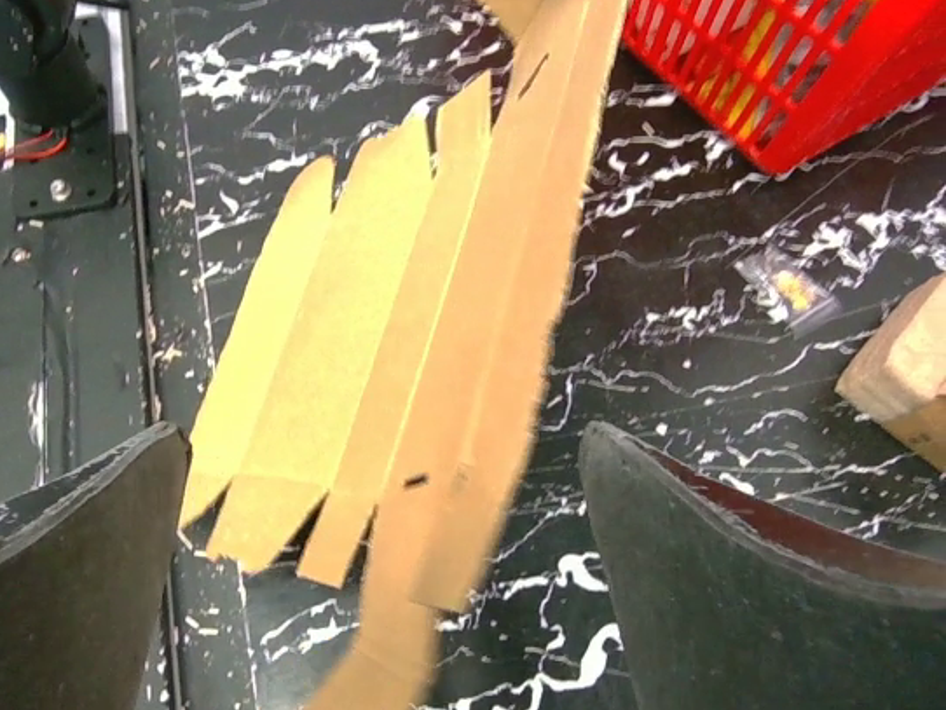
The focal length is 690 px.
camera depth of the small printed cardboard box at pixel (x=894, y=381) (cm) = 37
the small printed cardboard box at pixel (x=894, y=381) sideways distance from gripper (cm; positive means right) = 28
